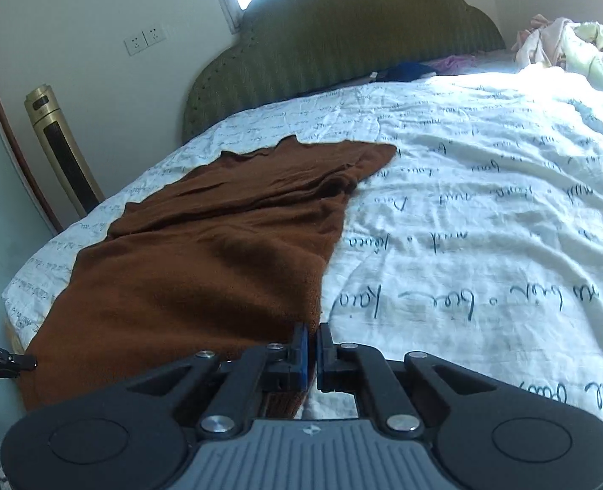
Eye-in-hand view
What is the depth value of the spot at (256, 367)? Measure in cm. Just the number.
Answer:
8.1
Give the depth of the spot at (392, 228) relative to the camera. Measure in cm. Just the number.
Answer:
26.2
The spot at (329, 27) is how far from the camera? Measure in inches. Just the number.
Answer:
47.4
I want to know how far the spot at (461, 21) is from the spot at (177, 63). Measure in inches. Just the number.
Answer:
63.5
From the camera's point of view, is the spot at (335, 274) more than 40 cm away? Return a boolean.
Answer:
False
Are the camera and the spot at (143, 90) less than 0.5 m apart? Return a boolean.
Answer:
False
